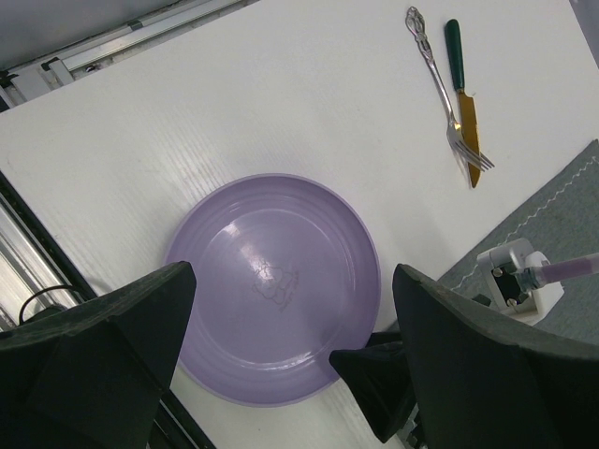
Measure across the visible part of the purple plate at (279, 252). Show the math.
Real size ≈ 19.9 cm
Edge pixels: (260, 176), (291, 402)
Size in the image = √((291 - 260)² + (402 - 176)²) = 228 px
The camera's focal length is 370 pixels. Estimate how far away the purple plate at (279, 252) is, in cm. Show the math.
Distance from the camera = focal length · real size / size in the image = 370 · 19.9 / 228 = 32.3 cm
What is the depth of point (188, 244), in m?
0.306
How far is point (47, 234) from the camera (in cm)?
28.0
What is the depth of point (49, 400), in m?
0.066
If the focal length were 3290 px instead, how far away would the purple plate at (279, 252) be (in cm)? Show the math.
Distance from the camera = focal length · real size / size in the image = 3290 · 19.9 / 228 = 287.2 cm
